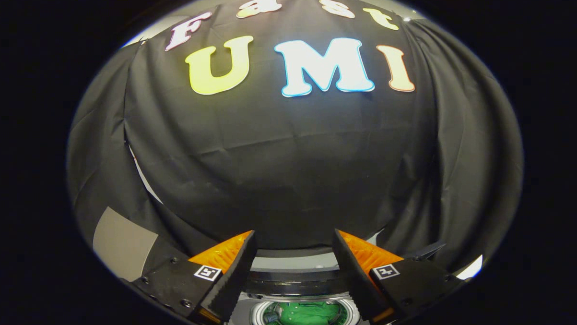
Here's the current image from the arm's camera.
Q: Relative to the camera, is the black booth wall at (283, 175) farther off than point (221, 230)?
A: no
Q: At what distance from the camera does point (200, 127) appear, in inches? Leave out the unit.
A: 23.9
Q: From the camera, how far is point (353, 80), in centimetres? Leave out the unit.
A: 49.7
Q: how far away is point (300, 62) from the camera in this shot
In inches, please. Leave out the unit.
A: 19.3
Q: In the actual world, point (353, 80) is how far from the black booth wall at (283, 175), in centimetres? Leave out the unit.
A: 55.1
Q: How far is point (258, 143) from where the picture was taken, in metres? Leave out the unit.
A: 0.643
